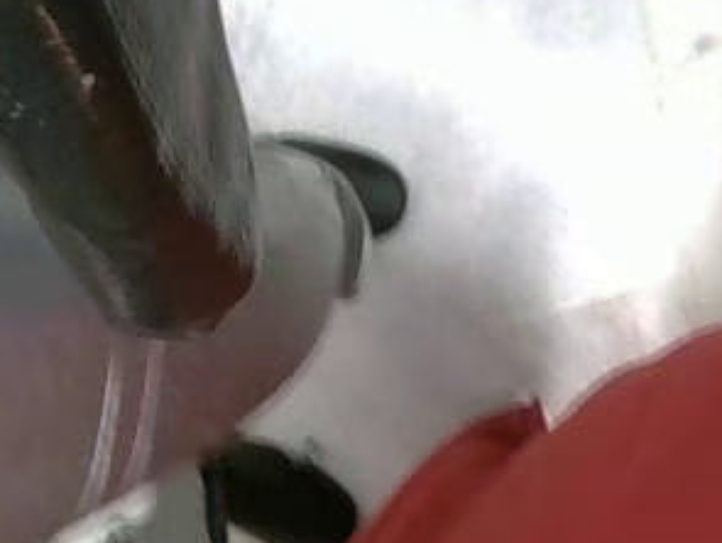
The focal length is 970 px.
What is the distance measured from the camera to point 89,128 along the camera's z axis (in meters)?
0.065

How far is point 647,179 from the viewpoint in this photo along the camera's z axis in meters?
0.663

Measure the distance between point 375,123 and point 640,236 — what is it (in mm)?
201

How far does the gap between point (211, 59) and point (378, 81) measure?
0.599 metres

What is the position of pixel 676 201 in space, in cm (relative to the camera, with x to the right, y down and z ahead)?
(22.2, -4.9, 66.3)

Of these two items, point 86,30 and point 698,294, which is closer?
point 86,30

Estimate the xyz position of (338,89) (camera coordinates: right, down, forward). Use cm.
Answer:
(-1.4, -12.5, 67.5)

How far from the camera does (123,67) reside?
2.52 inches

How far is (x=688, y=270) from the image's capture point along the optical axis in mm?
665

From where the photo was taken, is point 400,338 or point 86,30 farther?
point 400,338

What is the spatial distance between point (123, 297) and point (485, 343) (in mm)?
602

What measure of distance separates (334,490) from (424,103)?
0.911 feet

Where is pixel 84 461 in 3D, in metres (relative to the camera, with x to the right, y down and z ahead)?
(-0.052, 0.036, 0.190)

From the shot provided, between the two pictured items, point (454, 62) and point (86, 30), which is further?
point (454, 62)

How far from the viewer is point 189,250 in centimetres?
8.3

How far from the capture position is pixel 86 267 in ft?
0.274

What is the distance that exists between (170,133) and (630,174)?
628 millimetres

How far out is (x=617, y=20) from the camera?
657mm

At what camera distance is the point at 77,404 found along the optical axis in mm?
184

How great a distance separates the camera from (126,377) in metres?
0.196

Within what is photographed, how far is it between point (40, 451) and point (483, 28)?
0.544 m
